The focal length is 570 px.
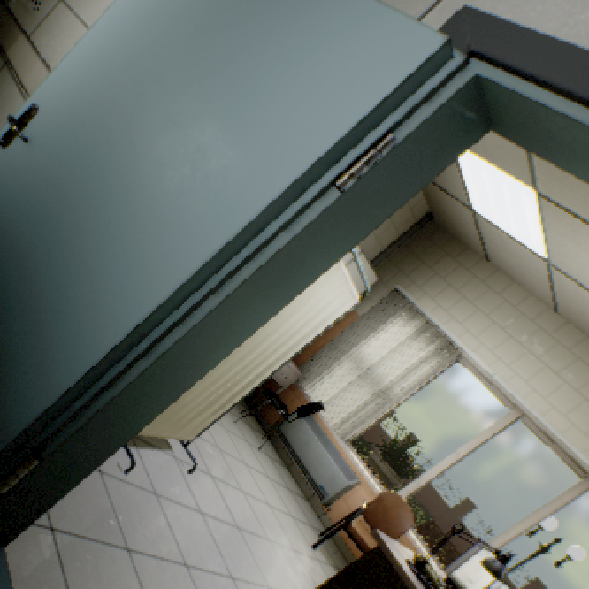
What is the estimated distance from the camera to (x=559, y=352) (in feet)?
20.6

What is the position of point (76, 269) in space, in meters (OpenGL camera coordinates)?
(-0.72, 0.08, -1.82)

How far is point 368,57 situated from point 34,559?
6.52 feet

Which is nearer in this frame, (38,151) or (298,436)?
(38,151)

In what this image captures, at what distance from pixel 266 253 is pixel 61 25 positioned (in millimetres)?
2471

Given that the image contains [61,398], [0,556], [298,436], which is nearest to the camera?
[61,398]

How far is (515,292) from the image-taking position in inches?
270

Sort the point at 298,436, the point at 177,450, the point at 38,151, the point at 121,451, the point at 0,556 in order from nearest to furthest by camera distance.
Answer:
the point at 0,556, the point at 38,151, the point at 121,451, the point at 177,450, the point at 298,436

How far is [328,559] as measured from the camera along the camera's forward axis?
5.35 meters

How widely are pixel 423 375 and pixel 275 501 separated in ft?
7.81

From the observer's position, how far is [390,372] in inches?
271

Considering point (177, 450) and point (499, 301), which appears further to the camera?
point (499, 301)

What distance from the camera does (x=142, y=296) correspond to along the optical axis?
164 cm

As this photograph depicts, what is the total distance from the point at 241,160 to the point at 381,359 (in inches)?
218

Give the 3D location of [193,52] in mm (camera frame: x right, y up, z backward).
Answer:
(-361, 797, -2061)

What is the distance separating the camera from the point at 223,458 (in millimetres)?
4864

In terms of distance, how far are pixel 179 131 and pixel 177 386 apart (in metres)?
0.82

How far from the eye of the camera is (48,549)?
78.5 inches

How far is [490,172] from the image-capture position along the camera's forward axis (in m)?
5.46

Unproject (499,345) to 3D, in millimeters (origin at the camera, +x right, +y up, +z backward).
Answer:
(2147, -624, -6588)

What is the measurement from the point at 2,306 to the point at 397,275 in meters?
6.19

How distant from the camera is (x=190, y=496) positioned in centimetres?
361
